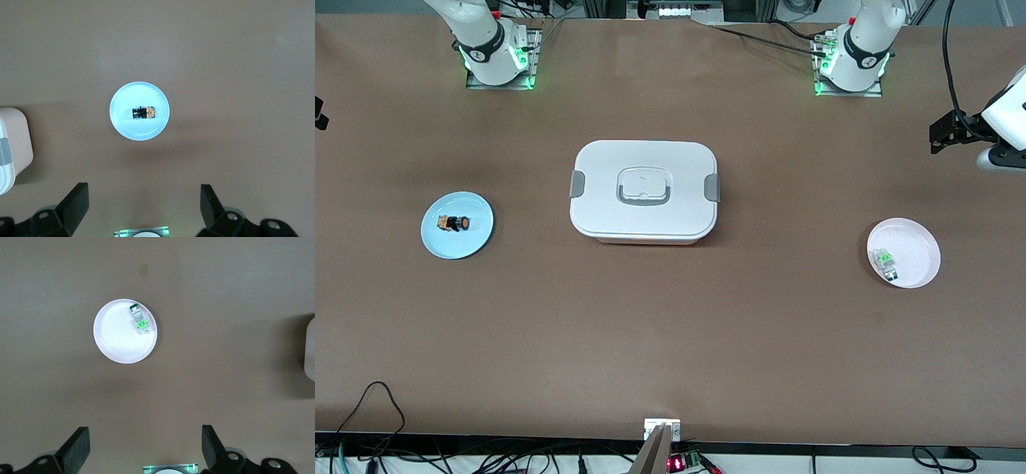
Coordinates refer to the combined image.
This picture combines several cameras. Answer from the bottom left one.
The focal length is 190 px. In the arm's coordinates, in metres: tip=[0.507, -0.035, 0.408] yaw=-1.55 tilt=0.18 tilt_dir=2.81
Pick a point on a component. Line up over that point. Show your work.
Component: pixel (138, 320)
Going straight down, the gripper lands at: (163, 343)
Gap right in the picture ~ -0.070 m
Gap up in the picture ~ 0.068 m
Picture right, in the arm's axes = (cos(yaw), sin(yaw)) = (cos(-1.55), sin(-1.55)) = (0.021, -1.000)
Picture up, in the arm's axes = (-sin(yaw), cos(yaw)) = (1.000, 0.021)
Move = gap right * picture right + gap up * picture up = -0.070 * (0.021, -1.000) + 0.068 * (1.000, 0.021) = (0.067, 0.071) m
New position = tip + move = (0.507, -0.035) + (0.067, 0.071) = (0.574, 0.036) m
Length of the move = sqrt(0.067**2 + 0.071**2) = 0.098 m
Already lined up (within 0.02 m)? 0.098 >= 0.02, so no
